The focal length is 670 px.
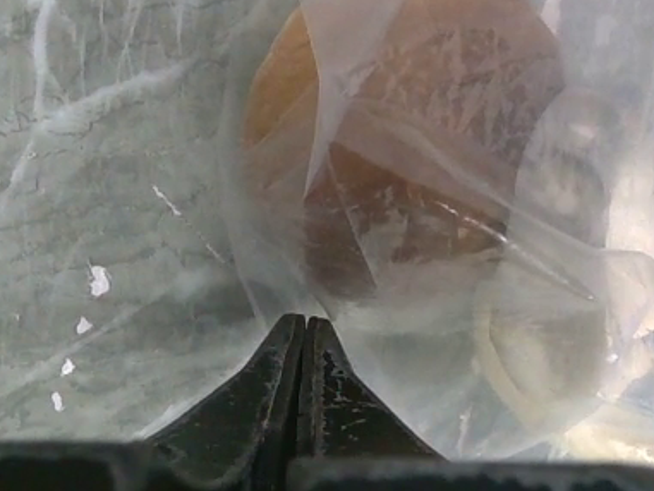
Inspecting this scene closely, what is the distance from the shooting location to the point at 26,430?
15.0 cm

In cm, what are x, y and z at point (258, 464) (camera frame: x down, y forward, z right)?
(2.4, 7.4, -0.8)

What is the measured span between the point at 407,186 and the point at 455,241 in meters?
0.02

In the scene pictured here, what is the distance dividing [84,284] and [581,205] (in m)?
0.11

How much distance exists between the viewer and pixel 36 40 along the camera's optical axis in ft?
0.40

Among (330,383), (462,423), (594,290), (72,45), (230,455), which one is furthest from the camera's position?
(462,423)

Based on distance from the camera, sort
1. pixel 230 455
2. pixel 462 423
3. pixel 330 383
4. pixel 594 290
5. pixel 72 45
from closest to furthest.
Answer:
pixel 230 455
pixel 330 383
pixel 72 45
pixel 594 290
pixel 462 423

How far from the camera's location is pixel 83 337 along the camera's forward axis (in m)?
0.15

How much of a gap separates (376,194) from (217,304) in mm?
46

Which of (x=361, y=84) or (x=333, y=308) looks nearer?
(x=361, y=84)

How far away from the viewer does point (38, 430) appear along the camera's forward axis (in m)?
0.15

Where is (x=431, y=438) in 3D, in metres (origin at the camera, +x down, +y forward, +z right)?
(0.056, 0.195, 0.030)

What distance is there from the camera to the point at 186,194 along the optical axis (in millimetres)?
142

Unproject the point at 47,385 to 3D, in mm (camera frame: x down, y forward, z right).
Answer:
(31, 147, -61)

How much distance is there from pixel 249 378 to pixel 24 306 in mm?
61

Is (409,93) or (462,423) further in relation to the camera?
(462,423)

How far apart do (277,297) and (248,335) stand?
0.01 m

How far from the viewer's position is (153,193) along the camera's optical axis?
139mm

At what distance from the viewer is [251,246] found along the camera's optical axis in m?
0.15

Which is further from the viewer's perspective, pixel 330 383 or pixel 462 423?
pixel 462 423

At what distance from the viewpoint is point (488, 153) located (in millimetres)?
139

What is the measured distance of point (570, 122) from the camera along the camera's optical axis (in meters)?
0.15

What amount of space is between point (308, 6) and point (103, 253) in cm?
6.5
